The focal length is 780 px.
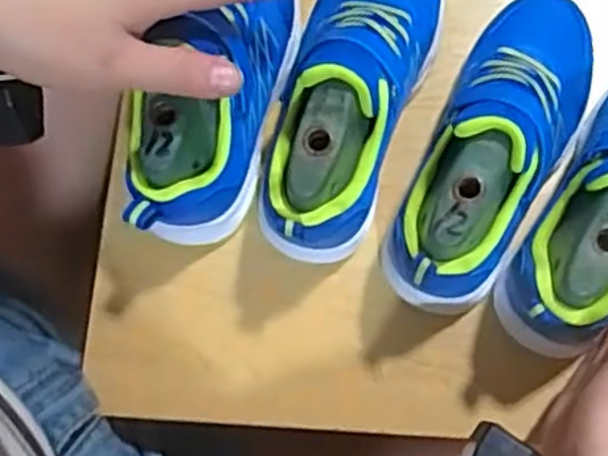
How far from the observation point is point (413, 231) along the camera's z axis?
41.3cm

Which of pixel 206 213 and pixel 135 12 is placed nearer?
pixel 135 12

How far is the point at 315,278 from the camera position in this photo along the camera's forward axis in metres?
0.47

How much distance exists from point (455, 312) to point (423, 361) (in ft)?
0.11

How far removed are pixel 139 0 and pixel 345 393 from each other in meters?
0.24

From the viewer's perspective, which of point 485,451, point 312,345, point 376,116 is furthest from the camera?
point 312,345

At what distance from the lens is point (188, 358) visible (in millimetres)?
471

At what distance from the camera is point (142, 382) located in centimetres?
46.9

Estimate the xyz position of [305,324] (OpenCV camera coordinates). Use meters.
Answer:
(0.002, 0.057, 0.466)

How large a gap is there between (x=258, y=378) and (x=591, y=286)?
199mm

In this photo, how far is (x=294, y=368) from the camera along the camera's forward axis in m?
0.46

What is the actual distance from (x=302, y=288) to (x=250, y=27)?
157 mm

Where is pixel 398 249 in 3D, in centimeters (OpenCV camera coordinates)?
(5.1, 1.1, 41.7)

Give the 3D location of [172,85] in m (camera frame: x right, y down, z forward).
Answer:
(-0.062, -0.068, 0.378)

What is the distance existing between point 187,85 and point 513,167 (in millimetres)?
169

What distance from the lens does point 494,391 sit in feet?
1.47

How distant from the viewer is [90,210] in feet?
1.66

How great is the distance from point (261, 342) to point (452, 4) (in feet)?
0.82

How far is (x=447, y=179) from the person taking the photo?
39.0 cm

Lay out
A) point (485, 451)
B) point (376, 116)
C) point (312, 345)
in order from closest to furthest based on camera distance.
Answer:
point (485, 451), point (376, 116), point (312, 345)

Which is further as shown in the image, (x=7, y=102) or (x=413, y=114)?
(x=413, y=114)

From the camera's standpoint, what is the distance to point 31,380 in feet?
1.41
